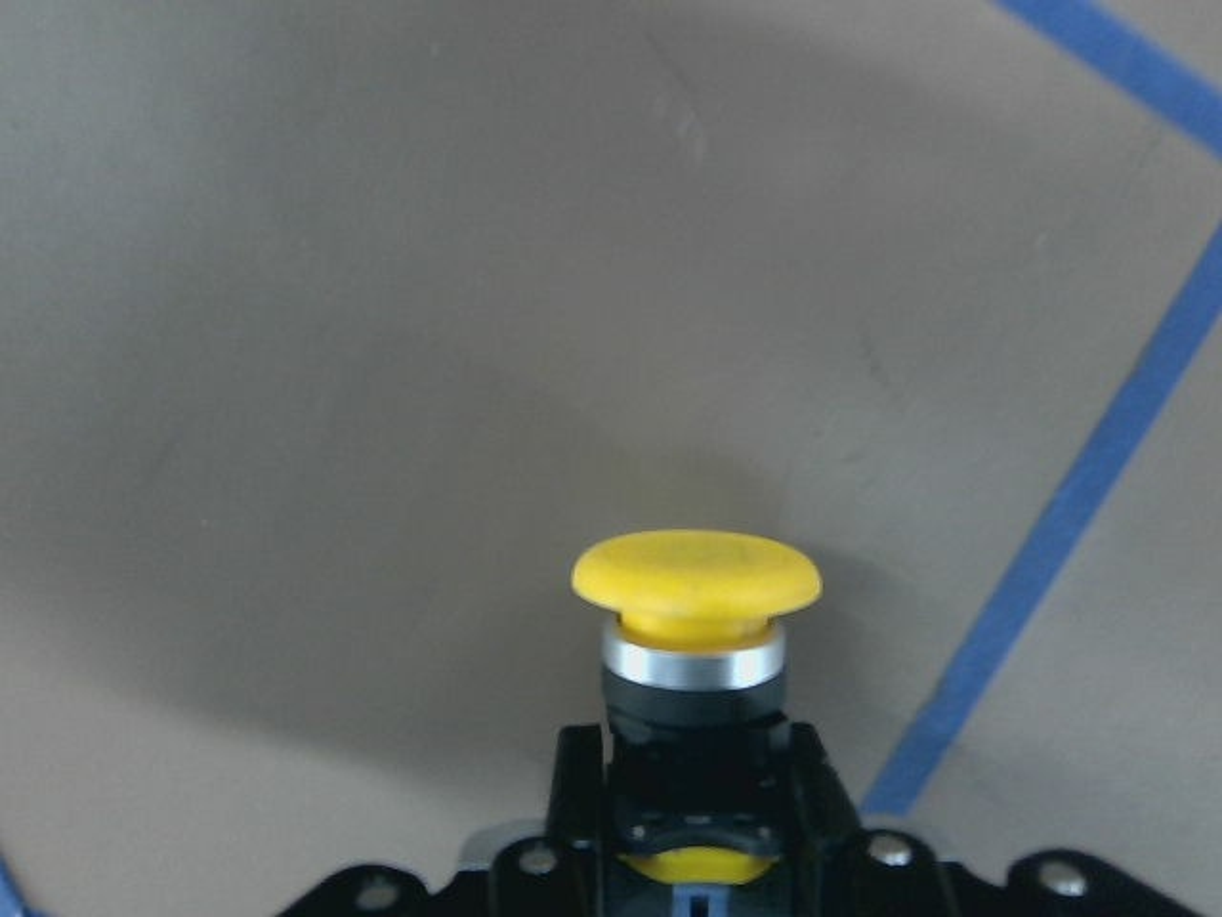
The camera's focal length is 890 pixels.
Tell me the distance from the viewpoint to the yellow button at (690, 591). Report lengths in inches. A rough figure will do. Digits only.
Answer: 5
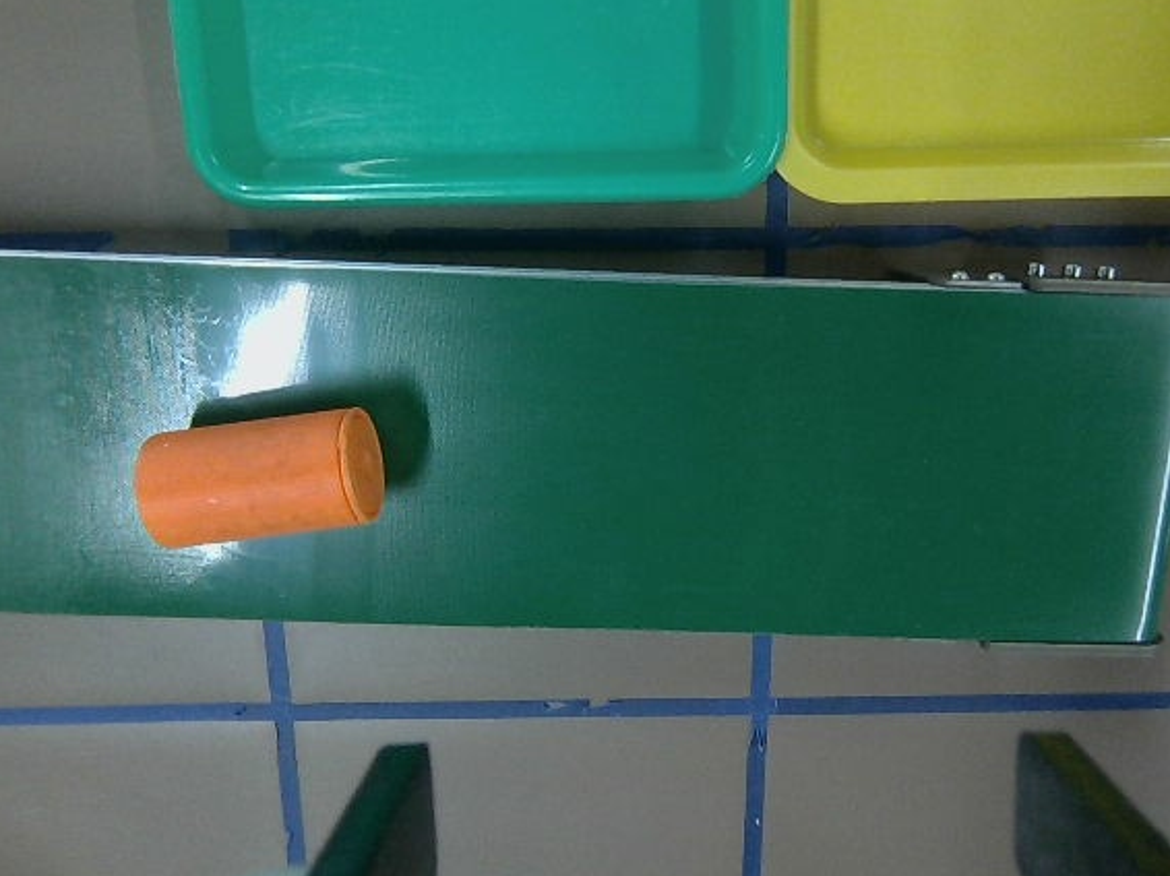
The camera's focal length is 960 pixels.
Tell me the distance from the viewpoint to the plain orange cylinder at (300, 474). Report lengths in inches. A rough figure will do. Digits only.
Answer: 14
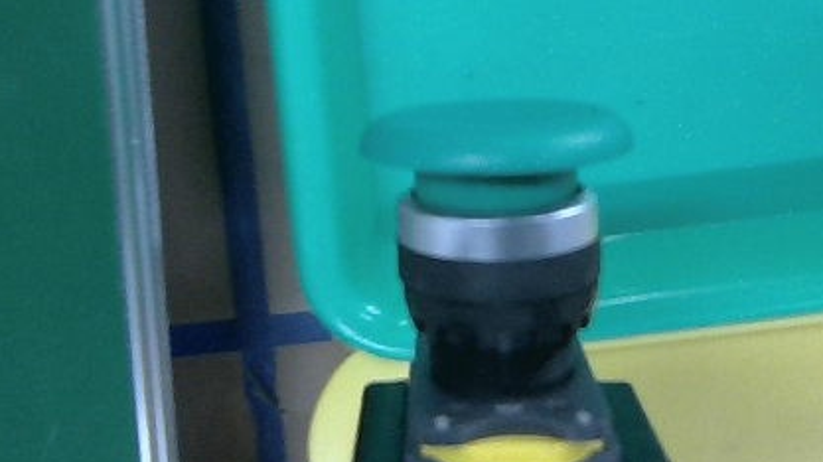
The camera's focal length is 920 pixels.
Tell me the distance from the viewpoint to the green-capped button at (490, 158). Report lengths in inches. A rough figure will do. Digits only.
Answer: 5
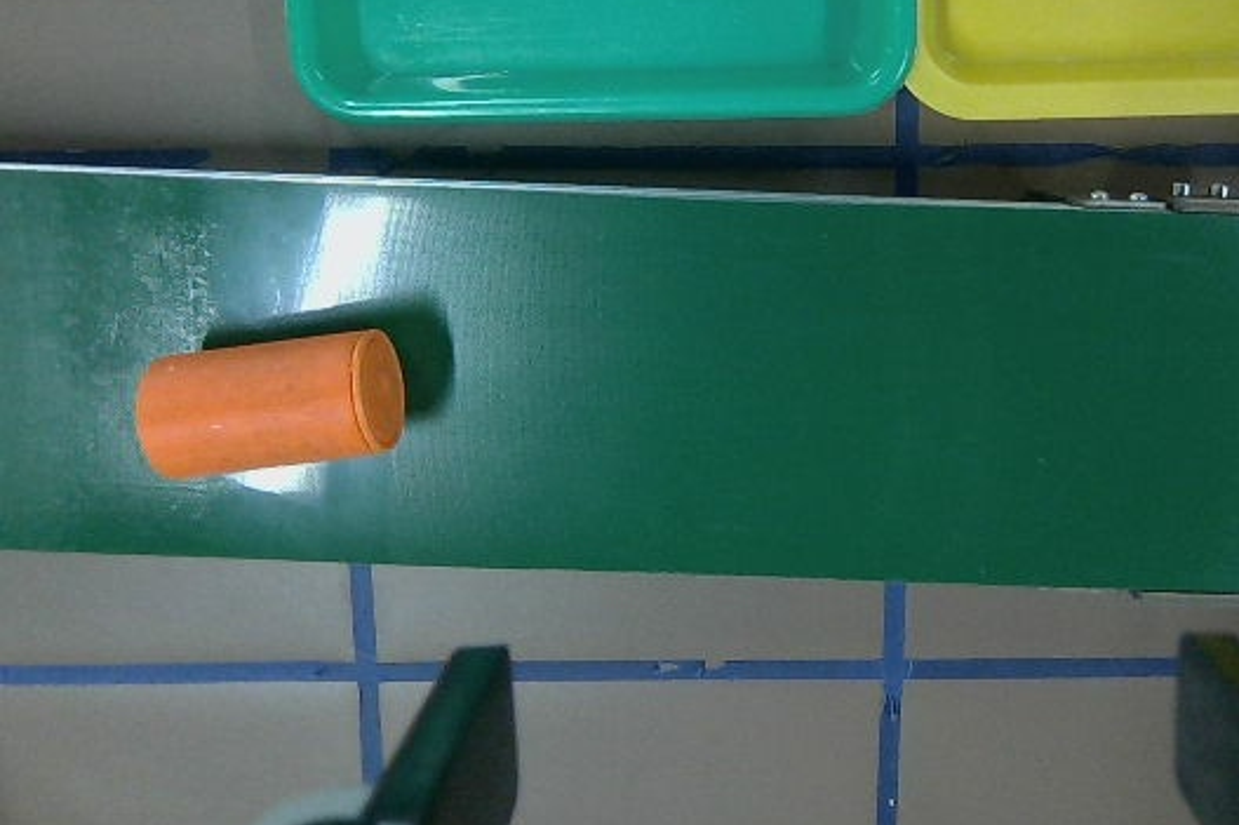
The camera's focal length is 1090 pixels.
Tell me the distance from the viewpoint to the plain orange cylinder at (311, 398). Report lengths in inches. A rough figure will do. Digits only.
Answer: 15
